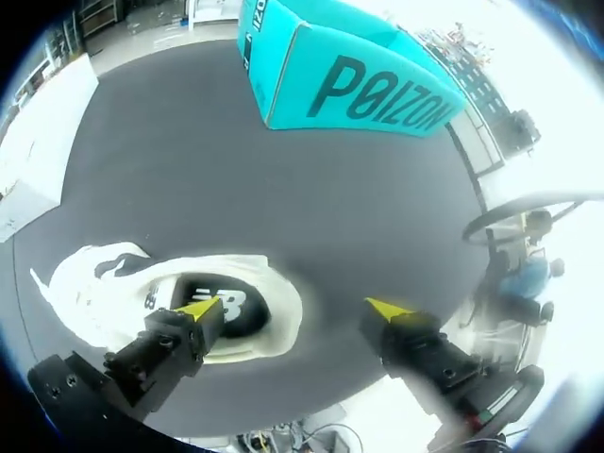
- What's farther from the viewpoint: the dark table seen at (x=282, y=188) or the spot at (x=411, y=215)? Reply in plain English.
- Measured from the camera, the farther of the dark table seen at (x=282, y=188) and the spot at (x=411, y=215) is the spot at (x=411, y=215).
- Where along the depth axis is the teal box seen at (x=349, y=75), counting from the camera, in centimetres? Roughly is fine. Reply in plain English.
- The camera is separated from the teal box seen at (x=349, y=75) by 17 cm.
- Determine the distance from the dark table seen at (x=282, y=188) to the teal box seen at (x=349, y=75). [centimetres] Roughly is fine. Reply in plain English.
- The Euclidean distance from the dark table seen at (x=282, y=188) to the teal box seen at (x=349, y=75) measures 16 cm.
- What is the depth value of the spot at (x=316, y=169), in centimetres? Roughly is fine. Reply in plain English.
- From the viewpoint of this photo, the spot at (x=316, y=169) is 25 cm away.
- Say the depth of the spot at (x=343, y=170). [centimetres] Roughly is fine. Reply in plain English.
- The spot at (x=343, y=170) appears at a camera distance of 27 cm.
- How far would I have to move to get from the spot at (x=343, y=170) to the spot at (x=154, y=119) in a straight line, in centimetres? Roughly is fine. Reply in plain English.
- Straight-line distance, the spot at (x=343, y=170) to the spot at (x=154, y=119): 29 cm.
